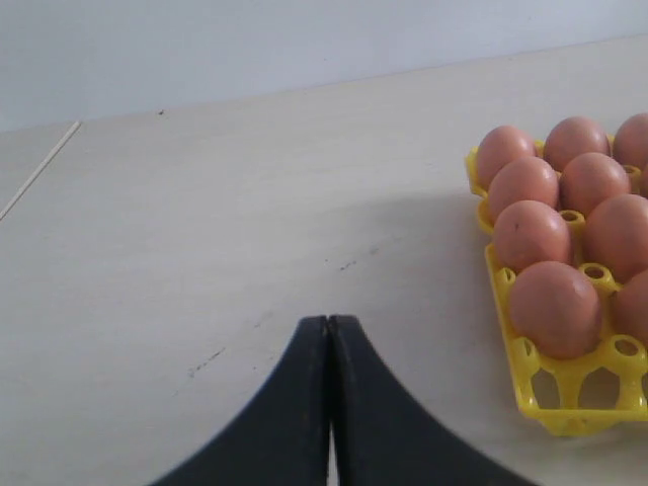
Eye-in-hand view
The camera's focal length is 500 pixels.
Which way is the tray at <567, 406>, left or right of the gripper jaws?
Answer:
right
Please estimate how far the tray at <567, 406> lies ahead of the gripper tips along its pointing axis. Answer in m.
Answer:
0.09 m
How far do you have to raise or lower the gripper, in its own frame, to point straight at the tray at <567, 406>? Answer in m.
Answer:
down by 0.10 m
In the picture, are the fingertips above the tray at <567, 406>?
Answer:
yes
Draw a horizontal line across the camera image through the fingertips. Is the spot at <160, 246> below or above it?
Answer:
above
